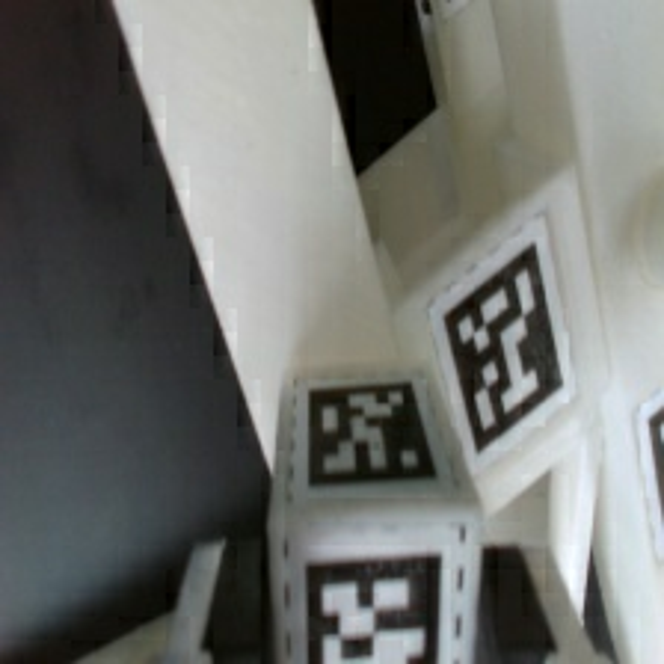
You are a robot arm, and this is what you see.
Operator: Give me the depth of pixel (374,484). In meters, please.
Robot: Pixel (374,484) lies at roughly 0.070 m from the camera.
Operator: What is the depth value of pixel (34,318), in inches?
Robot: Pixel (34,318) sits 7.4 in from the camera.
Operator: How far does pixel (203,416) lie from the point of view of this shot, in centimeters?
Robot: The camera sees pixel (203,416) at a depth of 19.9 cm.
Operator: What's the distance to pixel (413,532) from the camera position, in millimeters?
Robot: In camera coordinates, pixel (413,532) has a depth of 67 mm.
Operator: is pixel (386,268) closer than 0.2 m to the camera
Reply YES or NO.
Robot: YES
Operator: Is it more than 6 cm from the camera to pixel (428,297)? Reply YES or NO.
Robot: YES
